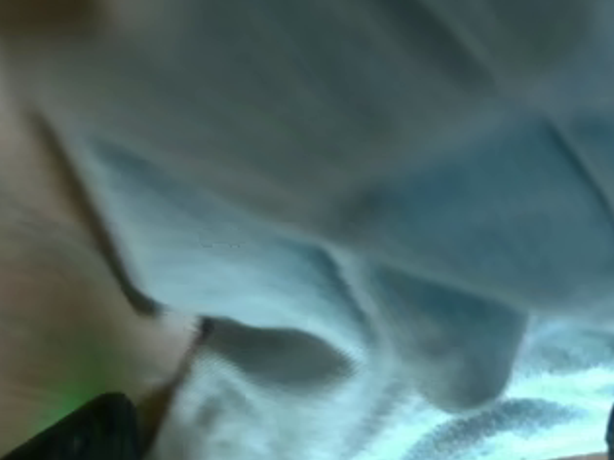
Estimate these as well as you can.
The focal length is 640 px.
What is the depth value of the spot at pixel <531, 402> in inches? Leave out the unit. 4.5
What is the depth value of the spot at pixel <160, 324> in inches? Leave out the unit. 4.4
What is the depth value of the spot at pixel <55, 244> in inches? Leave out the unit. 3.9
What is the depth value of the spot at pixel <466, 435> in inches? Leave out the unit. 4.7
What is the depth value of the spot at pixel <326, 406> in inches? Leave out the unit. 3.5
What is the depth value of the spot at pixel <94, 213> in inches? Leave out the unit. 3.7
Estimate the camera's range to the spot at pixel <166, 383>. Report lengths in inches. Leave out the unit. 4.8
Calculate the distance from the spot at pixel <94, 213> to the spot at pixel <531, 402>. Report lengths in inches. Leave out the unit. 3.2
